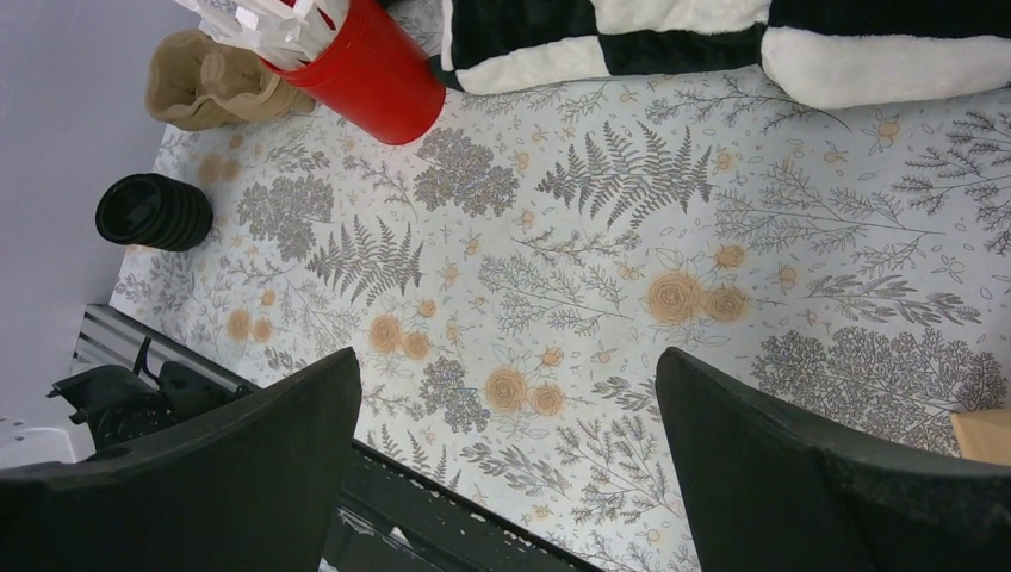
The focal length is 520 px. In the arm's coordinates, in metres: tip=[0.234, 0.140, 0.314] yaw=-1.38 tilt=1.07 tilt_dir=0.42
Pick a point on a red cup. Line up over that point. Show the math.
Red cup: pixel (370, 78)
Where the gripper would land: (657, 362)
Gap right in the picture ≈ -0.223 m
Gap up in the picture ≈ 0.253 m
Picture right, in the arm's axes = (cos(yaw), sin(yaw)) = (cos(-1.38), sin(-1.38)) = (0.190, -0.982)
Picture up, in the arm's axes = (-sin(yaw), cos(yaw)) = (0.982, 0.190)
Move = gap right × picture right + gap up × picture up = -0.223 × (0.190, -0.982) + 0.253 × (0.982, 0.190) = (0.206, 0.267) m
Goal = tip + move = (0.234, 0.140) + (0.206, 0.267) = (0.440, 0.407) m
Distance to move = √(0.206² + 0.267²) = 0.337 m
Lined up before moving (within 0.02 m)? 0.337 ≥ 0.02, so no
